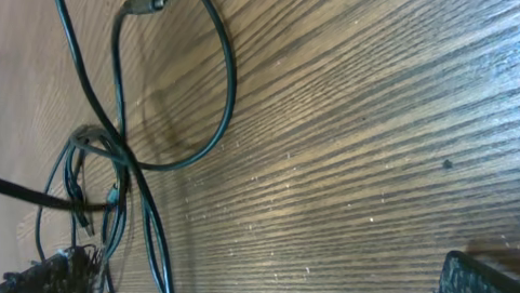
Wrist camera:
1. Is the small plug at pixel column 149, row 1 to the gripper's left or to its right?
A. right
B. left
B.
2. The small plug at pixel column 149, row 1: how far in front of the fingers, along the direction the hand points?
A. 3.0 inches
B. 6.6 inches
B.
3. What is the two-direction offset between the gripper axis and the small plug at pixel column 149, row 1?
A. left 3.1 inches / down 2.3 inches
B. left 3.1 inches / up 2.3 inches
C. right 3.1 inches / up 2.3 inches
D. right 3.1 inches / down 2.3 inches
B.
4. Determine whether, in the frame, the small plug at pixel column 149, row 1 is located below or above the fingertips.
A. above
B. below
A.
